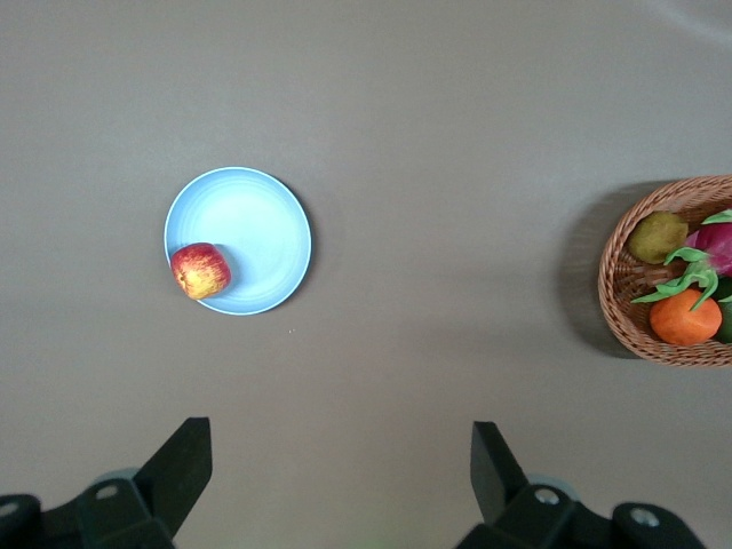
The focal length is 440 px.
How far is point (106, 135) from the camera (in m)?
0.597
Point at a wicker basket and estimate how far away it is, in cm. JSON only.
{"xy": [694, 199], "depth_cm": 56.2}
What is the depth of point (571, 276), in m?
0.616
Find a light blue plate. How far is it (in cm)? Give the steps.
Location: (240, 211)
Opposite edges: (192, 180), (285, 298)
Apparent size = sqrt((285 - 192)**2 + (298 - 180)**2) = 150 px
Actual size ~ 19.9 cm
Distance = focal length * actual size / apparent size = 440 * 19.9 / 150 = 58.4 cm
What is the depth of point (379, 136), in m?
0.594
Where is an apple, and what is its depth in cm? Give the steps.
Location: (199, 268)
Opposite edges: (188, 245), (212, 294)
Apparent size = sqrt((212 - 188)**2 + (294 - 245)**2) = 55 px
Actual size ~ 7.0 cm
Distance = focal length * actual size / apparent size = 440 * 7.0 / 55 = 56.0 cm
